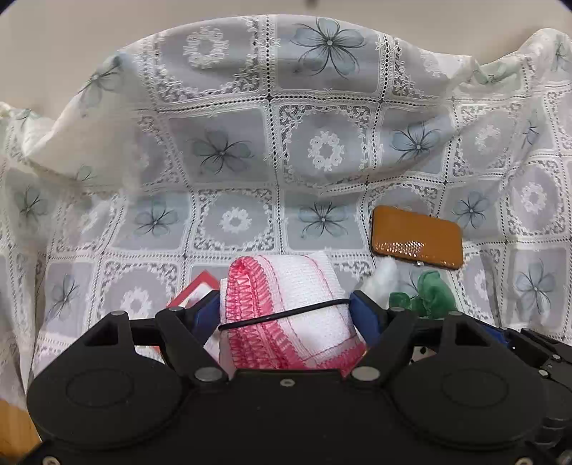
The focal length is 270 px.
Operator: How far from the camera would you say the red-edged card is? I need it in millimetres.
Robot: Around 247 millimeters
